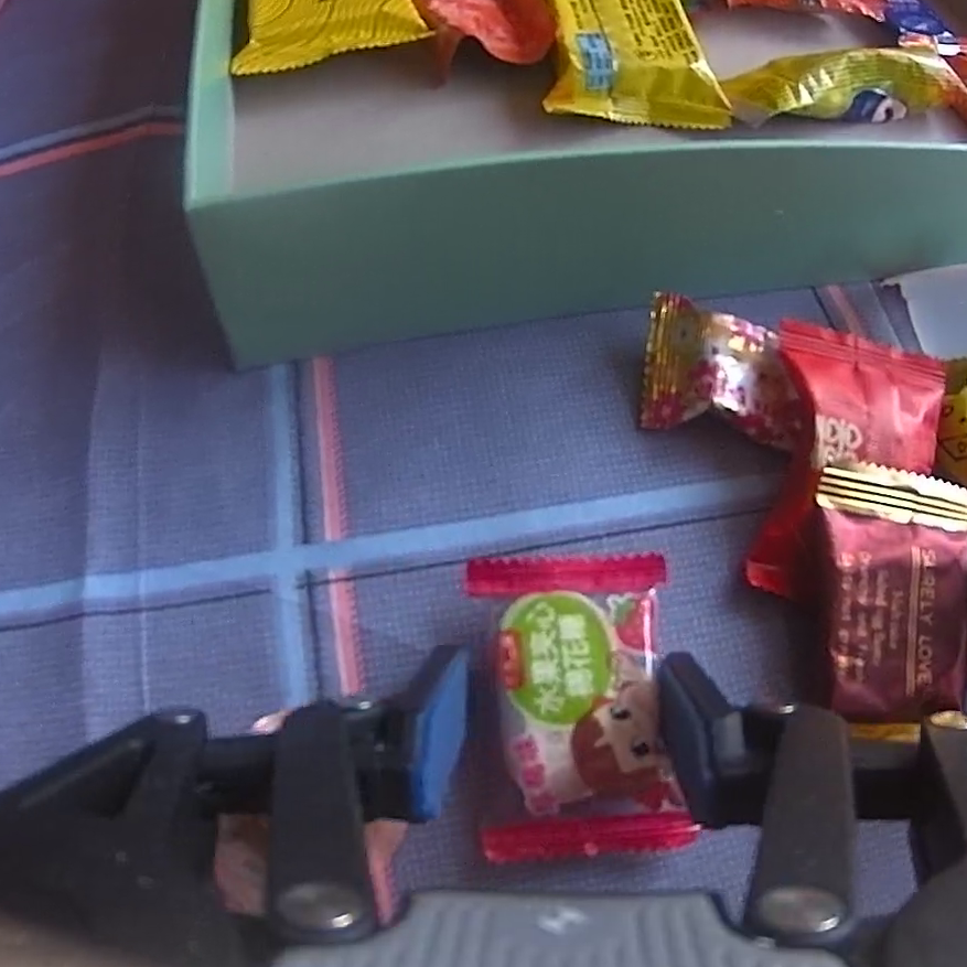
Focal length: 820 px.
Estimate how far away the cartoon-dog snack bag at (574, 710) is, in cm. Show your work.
Real size ≈ 4.6 cm
Endpoints: (564, 556), (581, 802)
Size in pixels = √((581 − 564)² + (802 − 556)²) = 247 px
Distance = focal length × real size / size in pixels = 820 × 4.6 / 247 = 15.3 cm
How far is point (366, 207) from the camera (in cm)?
16.5
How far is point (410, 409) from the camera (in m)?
0.199
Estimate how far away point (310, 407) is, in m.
0.196
